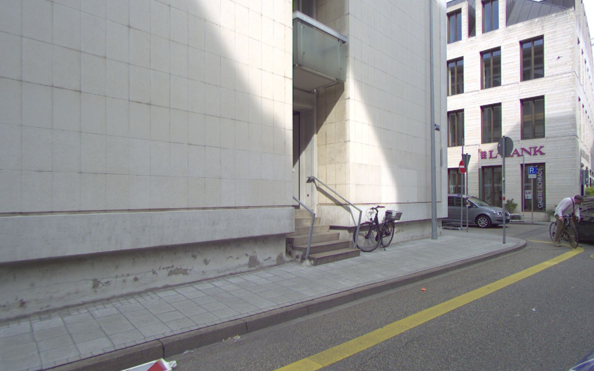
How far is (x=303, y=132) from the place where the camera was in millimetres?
9826

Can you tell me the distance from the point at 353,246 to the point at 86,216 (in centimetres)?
559

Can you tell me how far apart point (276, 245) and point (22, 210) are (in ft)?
13.8

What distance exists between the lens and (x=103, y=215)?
4.77 metres

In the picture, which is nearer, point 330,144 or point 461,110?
point 330,144

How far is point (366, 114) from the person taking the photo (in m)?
9.34

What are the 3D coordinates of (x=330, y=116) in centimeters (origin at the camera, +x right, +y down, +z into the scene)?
(86, -169, 925)

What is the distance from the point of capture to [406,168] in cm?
1083

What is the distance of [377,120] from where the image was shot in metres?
9.65

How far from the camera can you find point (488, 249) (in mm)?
9604

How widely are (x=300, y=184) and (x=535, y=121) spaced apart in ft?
67.3

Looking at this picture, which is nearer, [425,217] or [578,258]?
[578,258]

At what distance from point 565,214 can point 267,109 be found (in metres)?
9.61

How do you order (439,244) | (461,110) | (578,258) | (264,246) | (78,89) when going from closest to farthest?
1. (78,89)
2. (264,246)
3. (578,258)
4. (439,244)
5. (461,110)

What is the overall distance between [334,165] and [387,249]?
242 centimetres

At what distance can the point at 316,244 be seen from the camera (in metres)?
7.61

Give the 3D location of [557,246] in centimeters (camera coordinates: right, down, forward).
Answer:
(752, 169, 1053)

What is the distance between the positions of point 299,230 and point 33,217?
509 cm

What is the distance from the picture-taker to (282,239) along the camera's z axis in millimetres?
7292

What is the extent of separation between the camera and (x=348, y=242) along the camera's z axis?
8470 millimetres

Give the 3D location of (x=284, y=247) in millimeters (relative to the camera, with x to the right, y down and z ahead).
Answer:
(-255, 1217, 7340)

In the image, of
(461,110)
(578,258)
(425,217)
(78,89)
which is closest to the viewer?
(78,89)

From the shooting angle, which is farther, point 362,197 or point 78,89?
point 362,197
